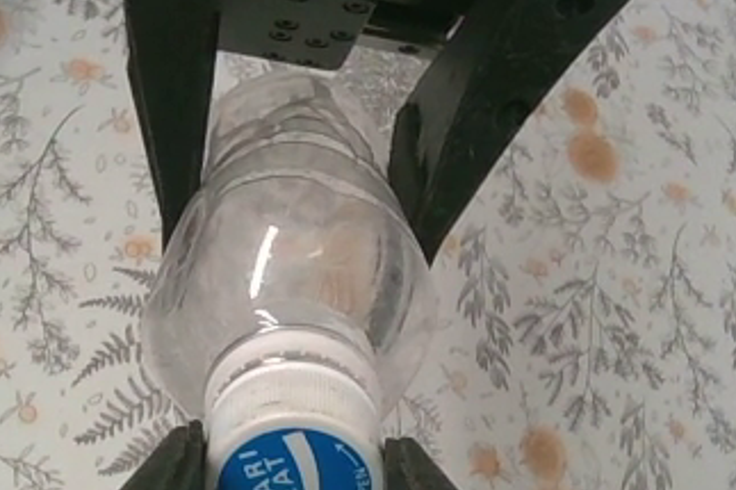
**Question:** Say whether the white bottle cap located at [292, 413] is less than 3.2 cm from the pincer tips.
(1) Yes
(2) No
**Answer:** (1) Yes

